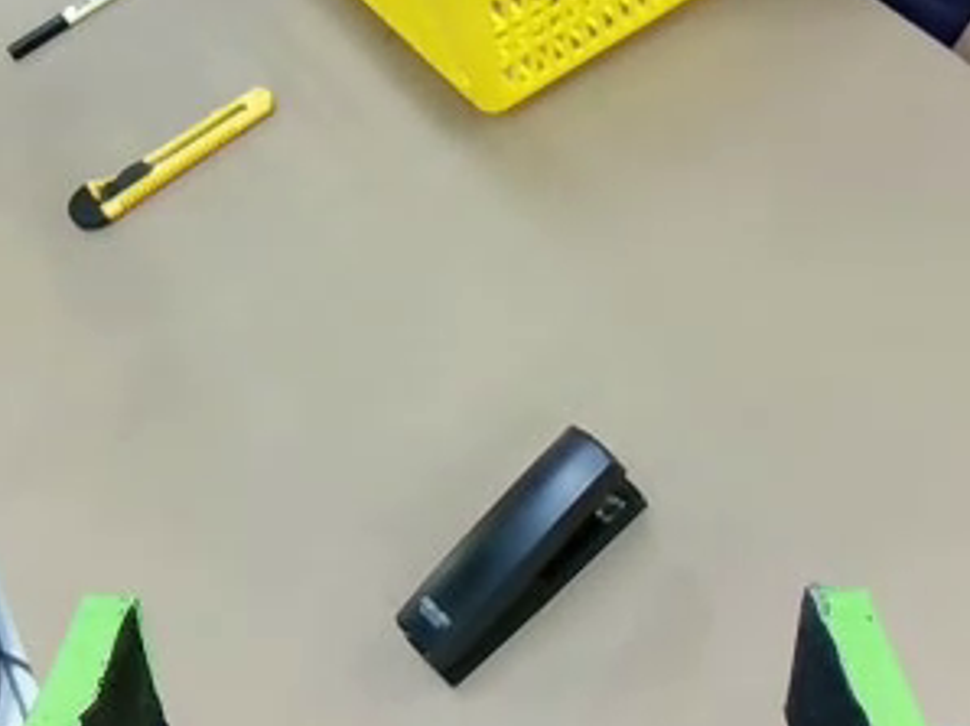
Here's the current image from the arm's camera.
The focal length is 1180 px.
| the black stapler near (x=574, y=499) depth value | 473 millimetres |
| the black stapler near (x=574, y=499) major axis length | 112 millimetres |
